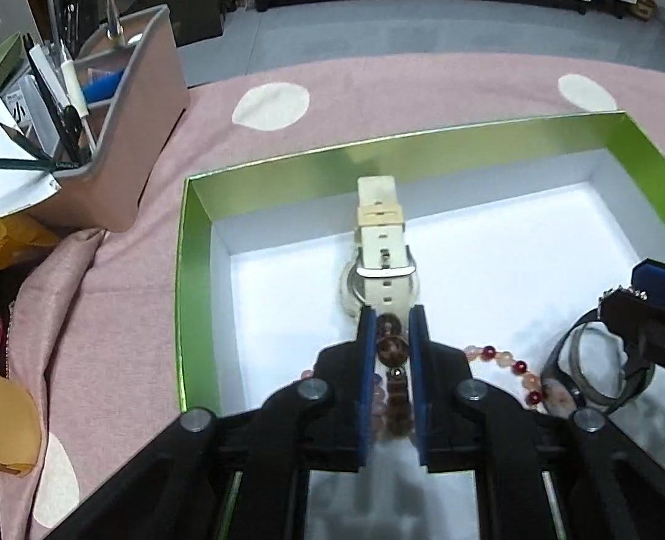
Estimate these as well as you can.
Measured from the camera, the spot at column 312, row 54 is 115.2 cm away.
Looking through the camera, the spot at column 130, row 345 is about 21.2 cm away.
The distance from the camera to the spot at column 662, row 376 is 16.2 cm.
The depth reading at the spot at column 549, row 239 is 22.0 cm.
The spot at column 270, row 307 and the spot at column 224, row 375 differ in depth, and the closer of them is the spot at column 224, row 375.
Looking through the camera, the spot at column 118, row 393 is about 19.7 cm away.
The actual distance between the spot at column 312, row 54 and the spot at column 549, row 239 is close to 119.6 cm.
